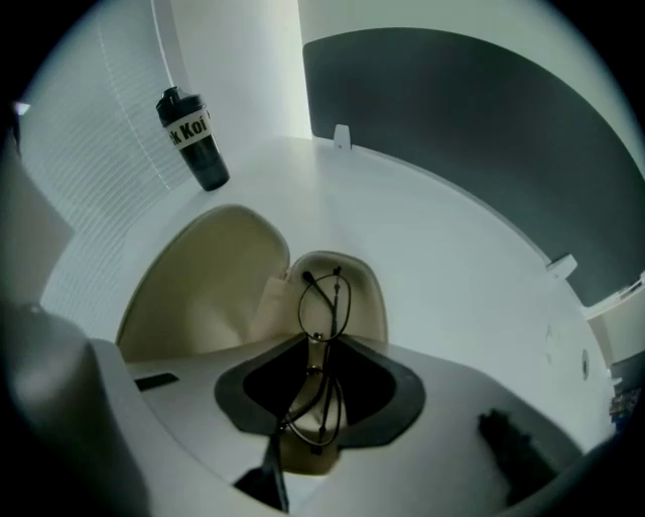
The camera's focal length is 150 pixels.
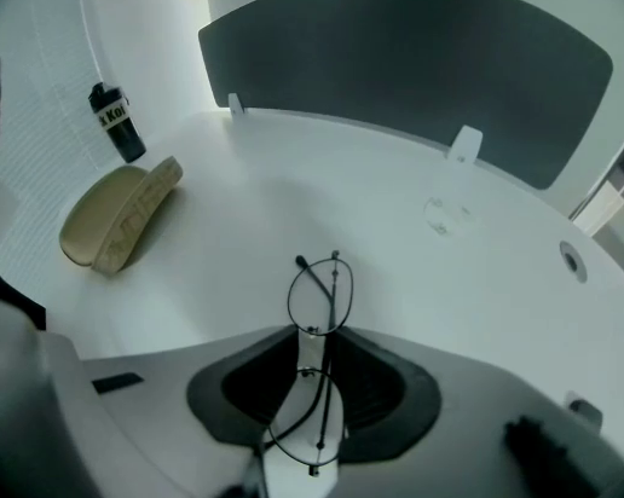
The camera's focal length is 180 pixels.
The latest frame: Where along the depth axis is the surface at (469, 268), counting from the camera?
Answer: Looks like 11.8 cm.
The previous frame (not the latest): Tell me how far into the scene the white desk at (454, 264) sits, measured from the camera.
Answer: It's roughly 14.8 cm from the lens.
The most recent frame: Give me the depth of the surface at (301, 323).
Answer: Roughly 11.1 cm from the viewpoint.
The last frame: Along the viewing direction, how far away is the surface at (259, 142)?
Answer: About 24.7 cm.
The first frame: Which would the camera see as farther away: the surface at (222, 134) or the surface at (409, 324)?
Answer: The surface at (222, 134) is deeper.
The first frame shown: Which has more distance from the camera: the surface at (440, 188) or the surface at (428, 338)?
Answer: That's the surface at (440, 188).
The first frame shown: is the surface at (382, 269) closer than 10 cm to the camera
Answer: no
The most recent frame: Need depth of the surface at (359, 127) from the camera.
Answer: Looks like 27.1 cm.
